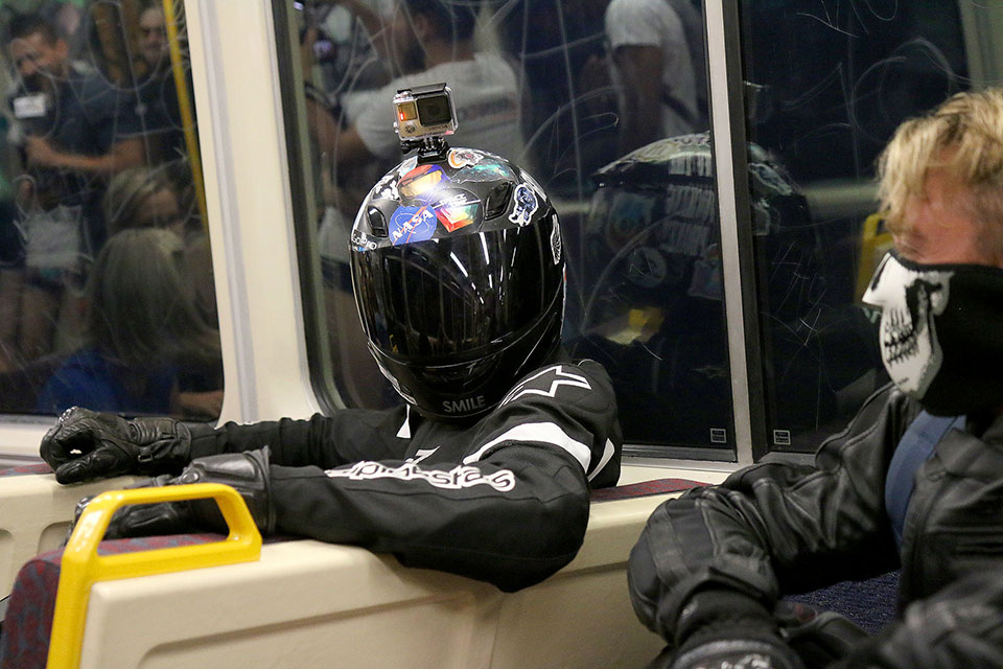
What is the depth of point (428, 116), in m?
3.001
